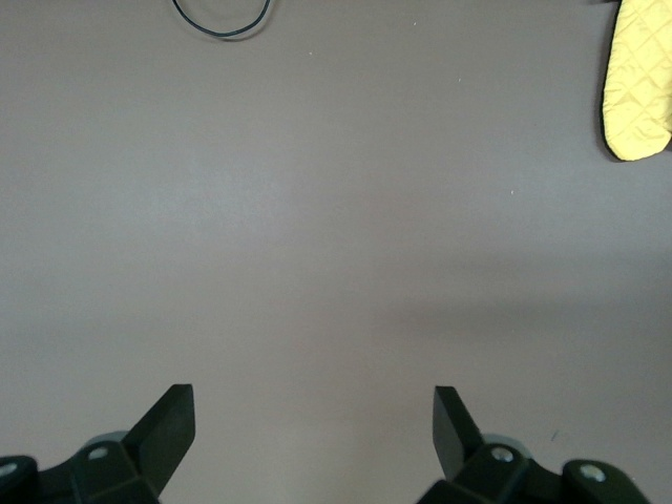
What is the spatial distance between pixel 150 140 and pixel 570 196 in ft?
2.052

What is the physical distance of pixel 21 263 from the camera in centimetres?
61.9

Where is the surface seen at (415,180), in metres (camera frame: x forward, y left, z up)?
(0.595, -0.111, 0.112)

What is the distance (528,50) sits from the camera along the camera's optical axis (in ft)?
1.900

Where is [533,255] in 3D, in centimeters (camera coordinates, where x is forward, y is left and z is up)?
(59.9, -28.8, 0.1)

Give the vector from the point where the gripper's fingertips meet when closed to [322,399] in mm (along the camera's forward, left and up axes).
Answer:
(457, 15, -156)

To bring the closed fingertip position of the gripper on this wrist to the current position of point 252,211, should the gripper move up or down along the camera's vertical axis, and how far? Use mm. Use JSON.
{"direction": "up", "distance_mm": 129}

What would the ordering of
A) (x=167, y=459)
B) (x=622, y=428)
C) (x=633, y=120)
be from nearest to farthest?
(x=167, y=459) < (x=633, y=120) < (x=622, y=428)

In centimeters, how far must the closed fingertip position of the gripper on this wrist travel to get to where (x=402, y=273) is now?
45.4

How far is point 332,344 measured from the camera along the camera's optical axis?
61.4 cm

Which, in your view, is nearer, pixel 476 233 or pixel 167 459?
pixel 167 459

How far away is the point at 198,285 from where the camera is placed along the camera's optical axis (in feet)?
2.014

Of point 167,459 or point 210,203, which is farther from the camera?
point 210,203

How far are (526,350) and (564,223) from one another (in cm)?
19.7

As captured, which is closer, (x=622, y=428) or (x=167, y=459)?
(x=167, y=459)

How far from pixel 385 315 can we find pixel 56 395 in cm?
53.1

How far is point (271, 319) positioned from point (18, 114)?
487 mm

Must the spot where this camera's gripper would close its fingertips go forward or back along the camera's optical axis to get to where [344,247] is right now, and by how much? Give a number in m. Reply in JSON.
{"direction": "forward", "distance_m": 0.439}

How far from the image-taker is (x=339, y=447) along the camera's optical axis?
0.626 metres

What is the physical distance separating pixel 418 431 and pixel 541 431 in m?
0.187

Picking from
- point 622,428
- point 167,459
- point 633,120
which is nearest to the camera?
point 167,459

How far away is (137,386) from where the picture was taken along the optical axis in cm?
62.8

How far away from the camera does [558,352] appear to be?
1.993ft

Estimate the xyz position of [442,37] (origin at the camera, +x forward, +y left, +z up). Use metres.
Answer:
(0.581, -0.148, 0.315)

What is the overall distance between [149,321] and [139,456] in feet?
1.837

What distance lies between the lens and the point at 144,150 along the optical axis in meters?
0.602

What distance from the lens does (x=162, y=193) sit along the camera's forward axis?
606 mm
